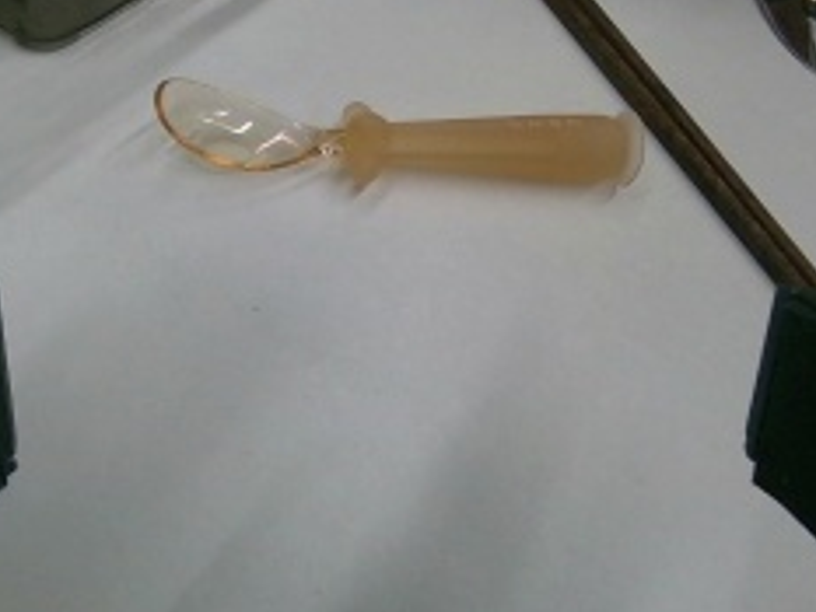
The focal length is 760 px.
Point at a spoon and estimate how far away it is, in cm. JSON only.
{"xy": [541, 148], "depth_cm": 20.9}
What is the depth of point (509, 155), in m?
0.209
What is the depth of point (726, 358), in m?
0.182
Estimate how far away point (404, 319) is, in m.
0.179
